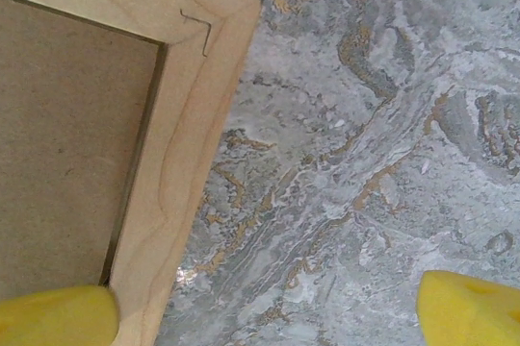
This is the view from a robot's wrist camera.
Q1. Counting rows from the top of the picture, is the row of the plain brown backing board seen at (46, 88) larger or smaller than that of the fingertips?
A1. Smaller.

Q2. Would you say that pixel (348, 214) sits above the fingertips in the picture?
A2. Yes.

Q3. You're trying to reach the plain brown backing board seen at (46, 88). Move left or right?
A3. Left.

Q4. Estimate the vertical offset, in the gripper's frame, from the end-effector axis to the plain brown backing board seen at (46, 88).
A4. Up 2 in.

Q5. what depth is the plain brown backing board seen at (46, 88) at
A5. 3 in.

